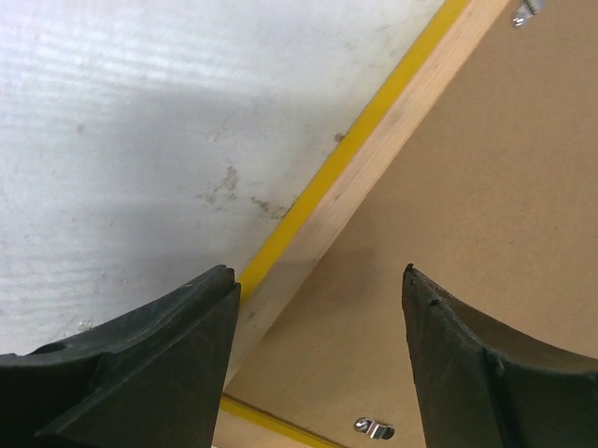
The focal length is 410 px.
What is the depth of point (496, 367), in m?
0.064
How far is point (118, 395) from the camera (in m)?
0.069
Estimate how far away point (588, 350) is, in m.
0.255
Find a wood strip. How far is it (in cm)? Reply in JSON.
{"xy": [326, 221], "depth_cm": 15.7}
